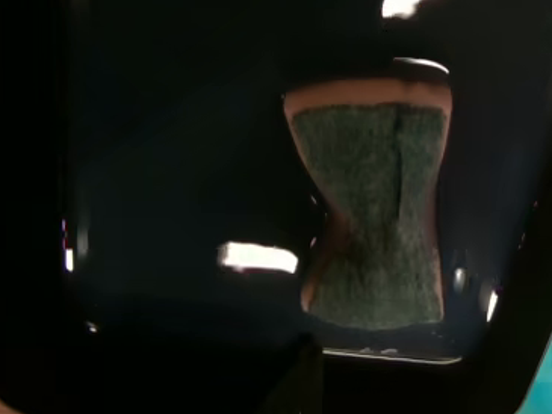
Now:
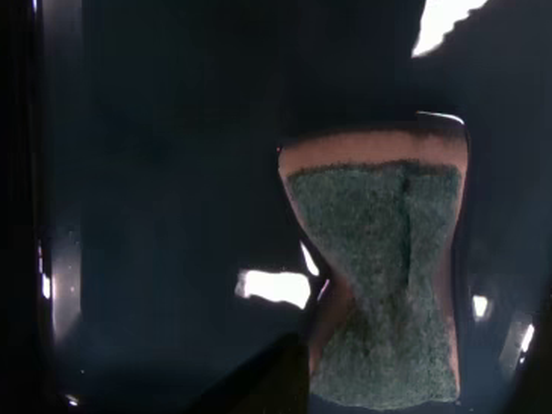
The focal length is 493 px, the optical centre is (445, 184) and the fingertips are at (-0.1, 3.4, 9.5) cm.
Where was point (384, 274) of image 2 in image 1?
[379, 205]
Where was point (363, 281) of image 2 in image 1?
[359, 212]
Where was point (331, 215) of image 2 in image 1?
[332, 151]
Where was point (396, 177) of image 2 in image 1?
[390, 117]
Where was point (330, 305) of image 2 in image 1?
[328, 237]
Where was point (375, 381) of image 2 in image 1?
[369, 303]
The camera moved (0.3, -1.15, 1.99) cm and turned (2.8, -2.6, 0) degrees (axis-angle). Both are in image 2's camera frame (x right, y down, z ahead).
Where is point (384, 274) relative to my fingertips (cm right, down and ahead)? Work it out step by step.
In image 1: (379, 205)
Lens distortion: small
Without the rotation = (379, 205) rotated by (-2.8, 2.6, 0) degrees = (401, 229)
Shift in y = 229 - 274 = -45 px
Pixels from centre = 229 - 184 = 45 px
Depth = (focal length * move down - pixels from centre * move ahead) / shift = (493 * (-1.15) - 45 * 1.99) / (-45) = (-566.95 - 89.55) / (-45) = -656.5 / (-45) = 14.6 cm
Right of the camera = (x - centre x) * depth / focal length = (384 - 445) * 14.6 / 493 = -1.8 cm
Down from the camera = (y - centre y) * depth / focal length = (274 - 184) * 14.6 / 493 = 2.7 cm
Offset = (right, down, depth) - fingertips = (-1.8, 2.7, 14.6) - (-0.1, 3.4, 9.5) = (-1.7, -0.7, 5.1) cm
Is that point where the fingertips would close? no
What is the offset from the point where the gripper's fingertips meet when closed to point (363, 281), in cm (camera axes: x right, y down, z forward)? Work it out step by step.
In image 1: (359, 212)
Lens distortion: small
Without the rotation = (359, 212) rotated by (-2.8, 2.6, 0) degrees = (382, 236)
Shift in y = 236 - 281 = -45 px
Pixels from centre = 236 - 184 = 52 px
Depth = (focal length * move down - pixels from centre * move ahead) / shift = (493 * (-1.15) - 52 * 1.99) / (-45) = (-566.95 - 103.48) / (-45) = -670.43 / (-45) = 14.9 cm
Right of the camera = (x - centre x) * depth / focal length = (363 - 445) * 14.9 / 493 = -2.5 cm
Down from the camera = (y - centre y) * depth / focal length = (281 - 184) * 14.9 / 493 = 2.9 cm
Offset = (right, down, depth) - fingertips = (-2.5, 2.9, 14.9) - (-0.1, 3.4, 9.5) = (-2.4, -0.5, 5.4) cm
Is that point where the fingertips would close? no
